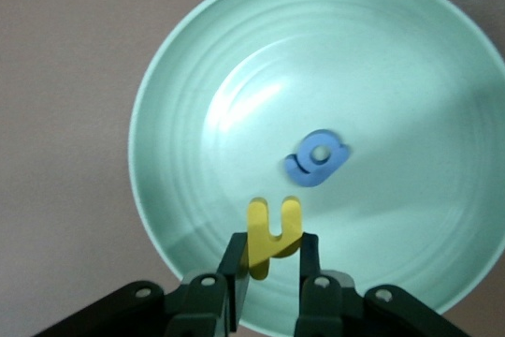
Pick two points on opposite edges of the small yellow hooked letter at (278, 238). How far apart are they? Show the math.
Real span ≈ 2.1 cm
Opposite edges: (248, 238), (300, 238)
Span in pixels = 300 − 248 = 52 px
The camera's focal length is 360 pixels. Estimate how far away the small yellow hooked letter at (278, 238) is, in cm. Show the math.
Distance from the camera = focal length × real span / span in pixels = 360 × 2.1 / 52 = 14.5 cm
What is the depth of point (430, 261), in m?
0.200
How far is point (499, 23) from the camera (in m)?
0.185
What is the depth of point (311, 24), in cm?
18.7
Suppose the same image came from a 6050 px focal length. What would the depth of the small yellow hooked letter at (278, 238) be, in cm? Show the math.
Distance from the camera = focal length × real span / span in pixels = 6050 × 2.1 / 52 = 244.3 cm
